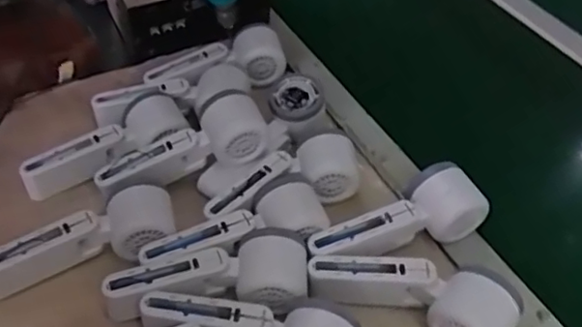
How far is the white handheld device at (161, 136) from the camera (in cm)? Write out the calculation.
Opposite edges: (92, 99), (205, 165)
Physical size ≈ 12.7 cm
Apparent size = √((205 - 92)² + (165 - 99)²) = 131 px
Focal length ≈ 620 px
Depth = focal length · physical size / apparent size = 620 · 12.7 / 131 = 60.1 cm
